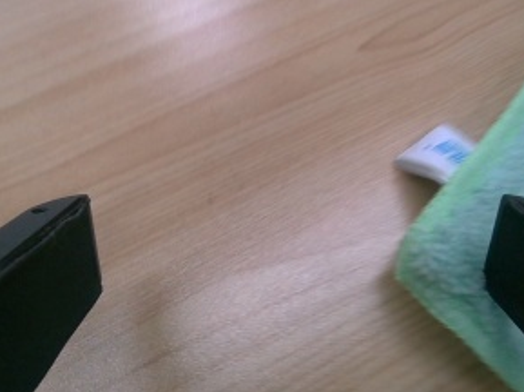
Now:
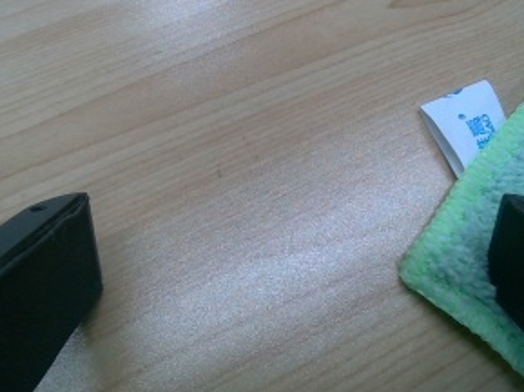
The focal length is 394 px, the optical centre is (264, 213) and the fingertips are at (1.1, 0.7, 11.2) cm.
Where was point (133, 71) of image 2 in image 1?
[139, 116]
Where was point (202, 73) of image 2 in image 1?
[196, 115]
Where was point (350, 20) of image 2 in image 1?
[324, 63]
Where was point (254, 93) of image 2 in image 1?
[241, 130]
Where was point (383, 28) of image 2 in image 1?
[353, 68]
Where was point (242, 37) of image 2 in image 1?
[230, 82]
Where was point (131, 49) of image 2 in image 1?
[137, 97]
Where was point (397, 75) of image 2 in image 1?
[363, 110]
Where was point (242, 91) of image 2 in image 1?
[230, 129]
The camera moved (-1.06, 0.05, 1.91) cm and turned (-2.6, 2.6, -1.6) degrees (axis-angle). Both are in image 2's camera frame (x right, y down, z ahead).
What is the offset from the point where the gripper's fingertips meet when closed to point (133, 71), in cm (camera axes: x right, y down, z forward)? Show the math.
Match in image 1: (139, 116)
Lens distortion: small
With the camera's turn undone = (139, 116) rotated by (2.6, -2.6, 1.6) degrees = (120, 91)
Shift in y = 91 − 71 = 20 px
Pixels from centre = 91 − 213 = -122 px
Depth = (focal length × move down − pixels from centre × move ahead) / shift = (394 × 0.05 − (-122) × 1.91) / 20 = (19.7 − (-233.02)) / 20 = 252.72 / 20 = 12.6 cm
Right of the camera = (x − centre x) × depth / focal length = (133 − 264) × 12.6 / 394 = -4.2 cm
Down from the camera = (y − centre y) × depth / focal length = (71 − 213) × 12.6 / 394 = -4.5 cm
Offset = (right, down, depth) − fingertips = (-4.2, -4.5, 12.6) − (1.1, 0.7, 11.2) = (-5.3, -5.2, 1.4) cm
Between the fingers? no
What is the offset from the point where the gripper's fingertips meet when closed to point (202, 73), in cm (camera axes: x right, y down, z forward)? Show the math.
Match in image 1: (196, 115)
Lens distortion: small
With the camera's turn undone = (196, 115) rotated by (2.6, -2.6, 1.6) degrees = (180, 93)
Shift in x = 180 − 202 = -22 px
Pixels from centre = 180 − 264 = -84 px
Depth = (focal length × move right − pixels from centre × move ahead) / shift = (394 × (-1.06) − (-84) × 1.91) / (-22) = (-417.64 − (-160.44)) / (-22) = -257.2 / (-22) = 11.7 cm
Right of the camera = (x − centre x) × depth / focal length = (202 − 264) × 11.7 / 394 = -1.8 cm
Down from the camera = (y − centre y) × depth / focal length = (73 − 213) × 11.7 / 394 = -4.2 cm
Offset = (right, down, depth) − fingertips = (-1.8, -4.2, 11.7) − (1.1, 0.7, 11.2) = (-2.9, -4.9, 0.5) cm
Between the fingers? no
